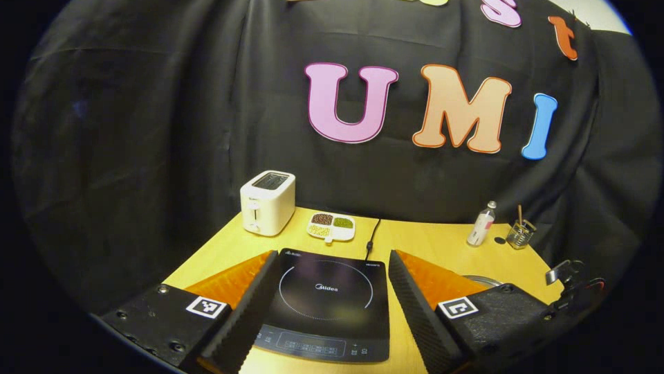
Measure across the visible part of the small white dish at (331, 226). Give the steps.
Actual size ≈ 15.7 cm
Edge pixels: (307, 225), (355, 231)
Size in pixels = √((355 - 307)² + (231 - 225)²) = 48 px
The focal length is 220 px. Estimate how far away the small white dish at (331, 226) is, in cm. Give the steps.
Depth = focal length × actual size / size in pixels = 220 × 15.7 / 48 = 72.0 cm
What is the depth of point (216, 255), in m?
0.48
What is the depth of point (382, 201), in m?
0.78
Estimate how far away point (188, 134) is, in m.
0.62
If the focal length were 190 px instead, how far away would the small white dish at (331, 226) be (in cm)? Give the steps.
Depth = focal length × actual size / size in pixels = 190 × 15.7 / 48 = 62.1 cm
